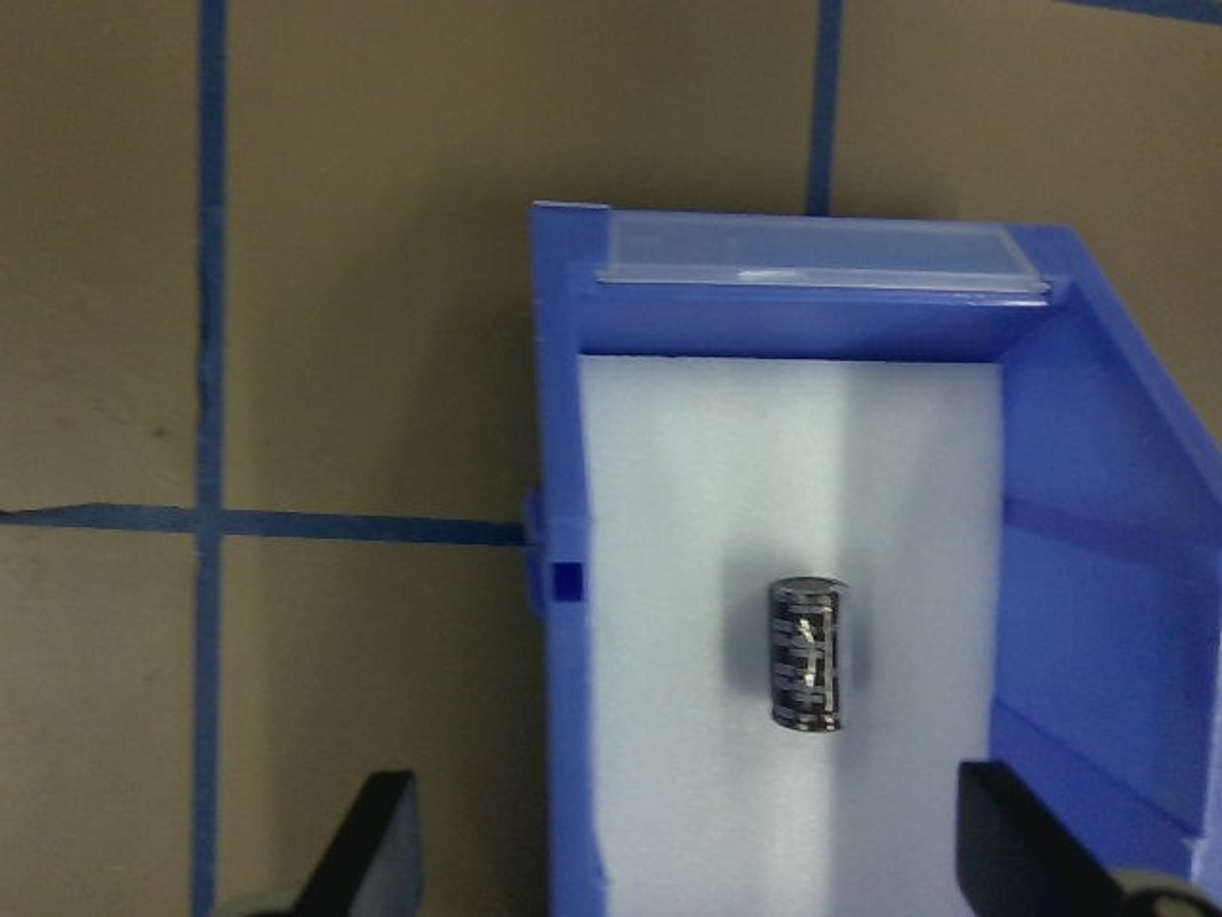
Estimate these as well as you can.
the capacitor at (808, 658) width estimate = 2.7 cm
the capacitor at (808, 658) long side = 5.7 cm
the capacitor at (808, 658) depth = 32.6 cm
